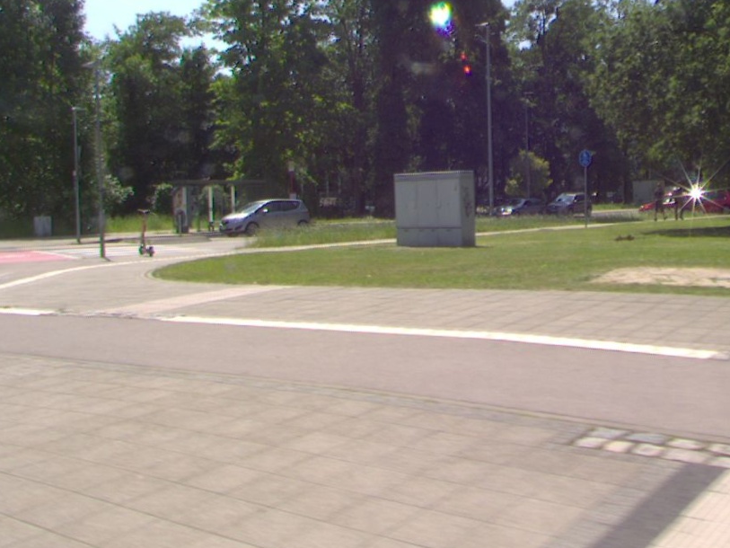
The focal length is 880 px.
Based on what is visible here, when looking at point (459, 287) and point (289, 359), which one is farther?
point (459, 287)

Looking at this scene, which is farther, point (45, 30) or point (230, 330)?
point (45, 30)

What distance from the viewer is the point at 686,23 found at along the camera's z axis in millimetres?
25003

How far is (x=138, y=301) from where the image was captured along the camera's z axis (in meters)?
11.6

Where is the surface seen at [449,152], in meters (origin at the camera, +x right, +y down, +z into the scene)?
(6.39, -8.72, 65.44)

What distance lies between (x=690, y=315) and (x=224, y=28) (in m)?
48.1

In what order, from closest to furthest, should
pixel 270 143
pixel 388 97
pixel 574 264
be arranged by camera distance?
pixel 574 264
pixel 270 143
pixel 388 97

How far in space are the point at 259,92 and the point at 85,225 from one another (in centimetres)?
1495

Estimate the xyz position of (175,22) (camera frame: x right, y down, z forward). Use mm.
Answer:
(-12833, -16706, 62652)

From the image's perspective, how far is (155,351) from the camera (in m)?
7.83

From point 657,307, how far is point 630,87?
18519mm

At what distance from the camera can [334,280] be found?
496 inches

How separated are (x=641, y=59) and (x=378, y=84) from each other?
43.0 meters

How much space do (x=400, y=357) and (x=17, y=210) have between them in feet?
153

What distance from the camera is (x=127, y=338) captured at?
28.6 feet

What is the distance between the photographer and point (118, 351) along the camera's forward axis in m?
7.97

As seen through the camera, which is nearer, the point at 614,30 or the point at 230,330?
the point at 230,330

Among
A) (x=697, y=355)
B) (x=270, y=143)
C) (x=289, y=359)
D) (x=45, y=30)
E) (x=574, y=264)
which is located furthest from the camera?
(x=270, y=143)

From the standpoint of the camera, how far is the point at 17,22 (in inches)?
1793

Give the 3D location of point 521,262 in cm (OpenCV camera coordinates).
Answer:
(235, -15, 1304)

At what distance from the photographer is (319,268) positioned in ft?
47.9

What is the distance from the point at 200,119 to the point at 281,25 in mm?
14388

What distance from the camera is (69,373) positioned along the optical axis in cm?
714
